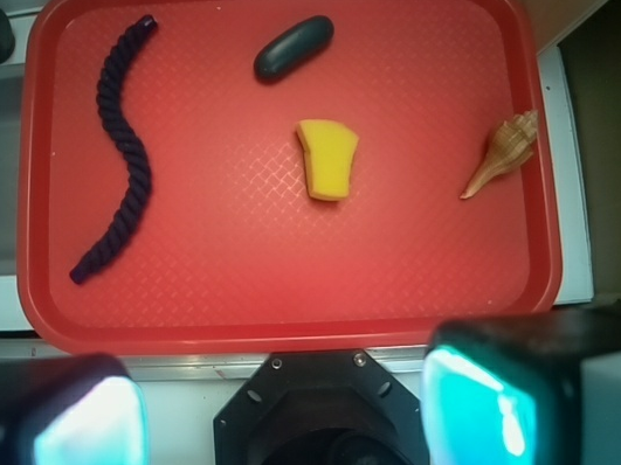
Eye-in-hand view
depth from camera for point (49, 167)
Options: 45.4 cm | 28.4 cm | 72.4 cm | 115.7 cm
28.4 cm
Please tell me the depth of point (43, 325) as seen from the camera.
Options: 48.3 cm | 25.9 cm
25.9 cm
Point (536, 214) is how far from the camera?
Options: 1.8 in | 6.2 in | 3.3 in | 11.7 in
11.7 in
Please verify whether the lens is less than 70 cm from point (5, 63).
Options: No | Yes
Yes
